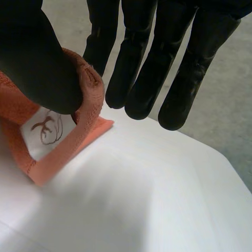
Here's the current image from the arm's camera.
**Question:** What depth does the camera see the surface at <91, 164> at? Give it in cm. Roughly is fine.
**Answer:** The surface at <91, 164> sits about 26 centimeters away.

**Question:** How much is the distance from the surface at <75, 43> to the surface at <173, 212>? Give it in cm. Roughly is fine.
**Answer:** About 58 centimeters apart.

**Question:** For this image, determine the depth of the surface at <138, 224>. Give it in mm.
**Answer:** Its depth is about 203 millimeters.

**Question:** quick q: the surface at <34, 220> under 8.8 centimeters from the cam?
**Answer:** no

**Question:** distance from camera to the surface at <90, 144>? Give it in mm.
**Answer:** 310 millimeters.

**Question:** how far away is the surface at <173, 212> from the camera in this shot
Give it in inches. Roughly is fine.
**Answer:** Depth: 10 inches.

